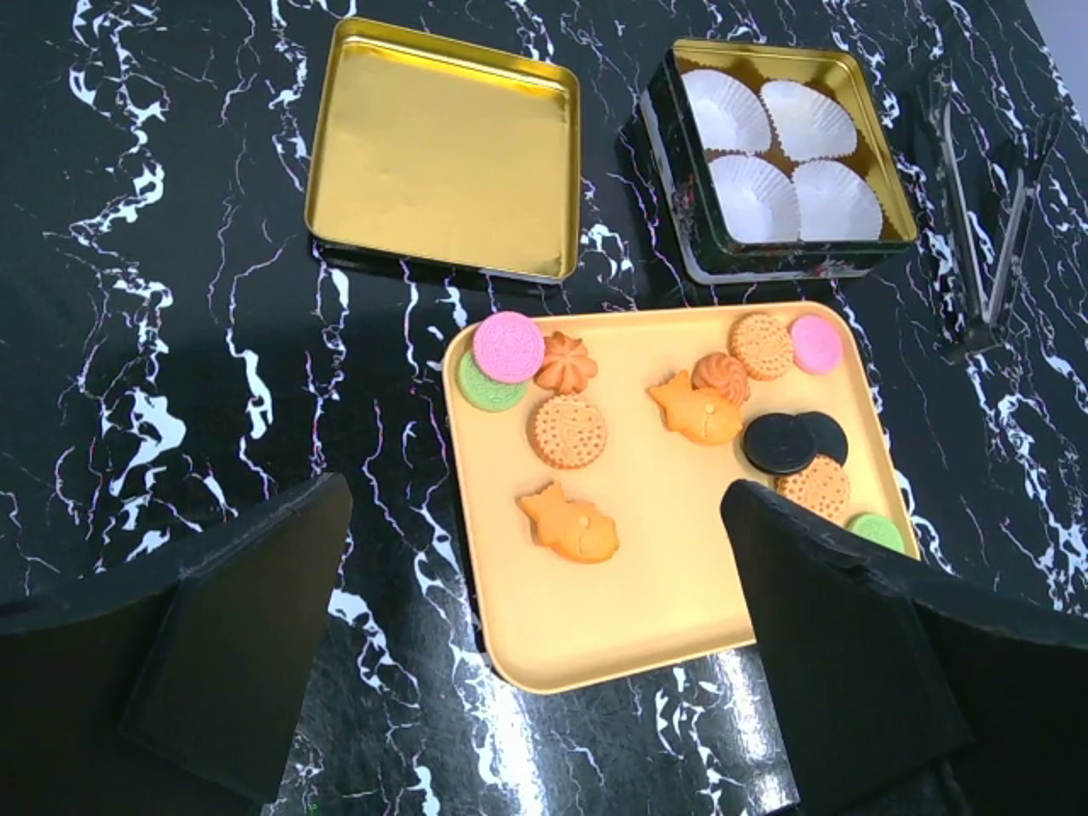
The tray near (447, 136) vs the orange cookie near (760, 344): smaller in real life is the orange cookie.
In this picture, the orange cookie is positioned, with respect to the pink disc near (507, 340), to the right.
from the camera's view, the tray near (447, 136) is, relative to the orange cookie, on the left.
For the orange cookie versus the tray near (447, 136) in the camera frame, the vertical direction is down.
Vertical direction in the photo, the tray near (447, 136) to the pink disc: down.
